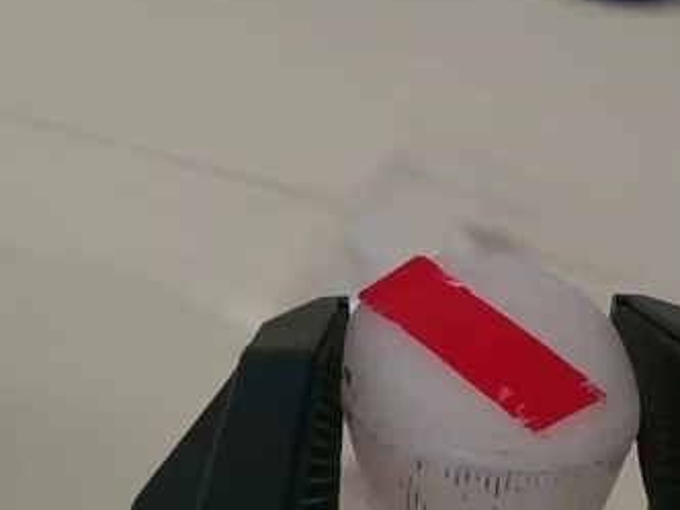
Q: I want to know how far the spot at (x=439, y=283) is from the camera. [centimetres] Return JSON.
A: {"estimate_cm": 9.5}
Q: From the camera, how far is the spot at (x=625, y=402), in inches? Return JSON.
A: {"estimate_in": 3.3}
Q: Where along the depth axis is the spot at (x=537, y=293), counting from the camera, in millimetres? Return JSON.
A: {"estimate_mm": 94}
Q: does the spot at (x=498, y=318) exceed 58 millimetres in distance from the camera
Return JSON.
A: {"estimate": true}
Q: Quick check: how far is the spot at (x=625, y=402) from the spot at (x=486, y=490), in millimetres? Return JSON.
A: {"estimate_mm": 18}
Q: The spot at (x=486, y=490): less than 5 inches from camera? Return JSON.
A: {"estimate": true}
